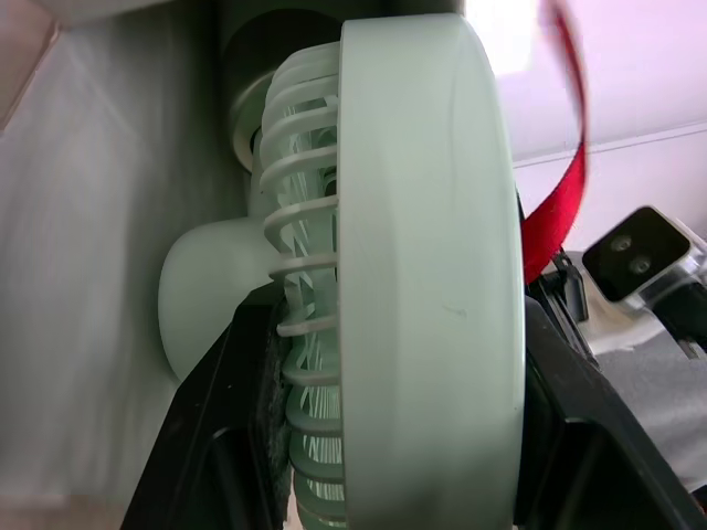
Q1. Where along the depth axis is pixel column 425, row 61, counting from the camera?
A1. 6.8 cm

Q2. Need depth of pixel column 623, row 305 from the camera.
A2. 20.5 cm

Q3. Depth of pixel column 645, row 244 from the viewer?
A3. 21.0 cm

Q4. Pixel column 294, row 420 — depth?
A4. 7.3 cm

Q5. how far between pixel column 178, row 402 and pixel column 425, row 61
A5. 6.4 cm

Q6. depth of pixel column 382, row 200
A6. 6.0 cm

Q7. what is distance of pixel column 658, row 246 to the camera
A7. 20.6 cm

Q8. Camera distance of pixel column 178, row 402?
A8. 6.4 cm

